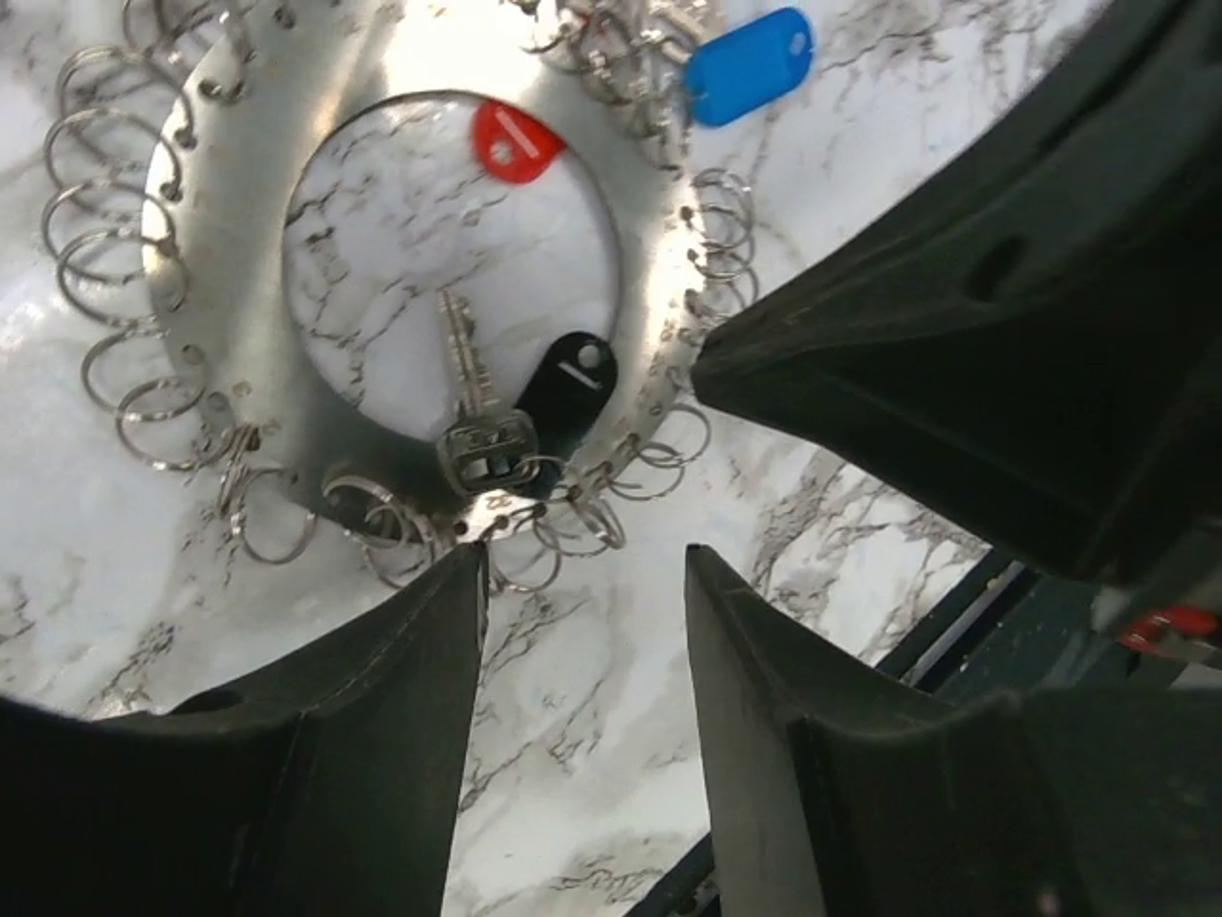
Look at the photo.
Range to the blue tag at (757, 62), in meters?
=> about 0.214 meters
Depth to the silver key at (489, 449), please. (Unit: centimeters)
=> about 19.7 centimeters
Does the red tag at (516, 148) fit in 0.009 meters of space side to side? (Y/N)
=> N
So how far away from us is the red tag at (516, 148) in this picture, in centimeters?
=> about 19.0 centimeters
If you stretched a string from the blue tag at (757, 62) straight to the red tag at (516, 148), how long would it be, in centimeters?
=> about 7.8 centimeters
